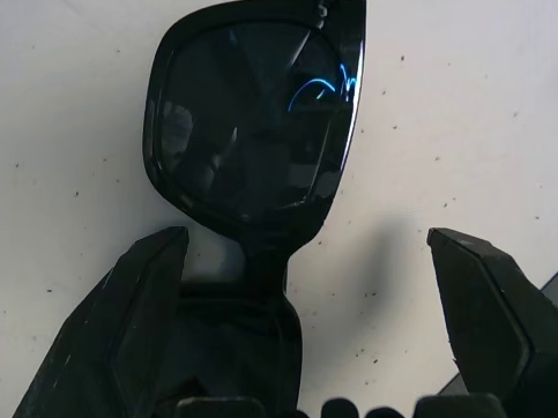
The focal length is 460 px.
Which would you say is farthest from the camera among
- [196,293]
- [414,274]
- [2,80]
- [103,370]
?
[414,274]

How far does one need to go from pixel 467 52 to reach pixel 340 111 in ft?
0.19

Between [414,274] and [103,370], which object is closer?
[103,370]

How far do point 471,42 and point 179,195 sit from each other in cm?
10.0

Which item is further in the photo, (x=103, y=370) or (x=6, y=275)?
(x=6, y=275)

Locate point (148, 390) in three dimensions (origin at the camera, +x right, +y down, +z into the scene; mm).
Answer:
(-27, 37, 92)

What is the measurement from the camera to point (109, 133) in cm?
11.8

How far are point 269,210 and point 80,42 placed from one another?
6.3 cm

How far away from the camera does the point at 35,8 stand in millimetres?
104

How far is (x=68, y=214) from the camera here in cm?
12.1

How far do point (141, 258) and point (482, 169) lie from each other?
0.12 metres

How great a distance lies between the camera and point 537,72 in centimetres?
15.1

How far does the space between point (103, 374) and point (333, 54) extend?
0.09 meters

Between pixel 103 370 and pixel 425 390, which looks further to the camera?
pixel 425 390

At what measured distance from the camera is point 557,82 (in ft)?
0.51

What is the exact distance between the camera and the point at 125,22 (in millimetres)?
111

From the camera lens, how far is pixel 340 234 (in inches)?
5.82

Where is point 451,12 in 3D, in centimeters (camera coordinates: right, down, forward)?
(5.1, -5.8, 13.6)

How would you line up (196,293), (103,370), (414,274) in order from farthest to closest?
(414,274)
(196,293)
(103,370)

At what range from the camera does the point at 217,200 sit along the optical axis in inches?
4.74

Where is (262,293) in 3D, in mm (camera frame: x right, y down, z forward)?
(-5, 25, 133)

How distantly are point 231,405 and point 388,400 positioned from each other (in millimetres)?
131

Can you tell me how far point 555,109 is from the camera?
0.16m
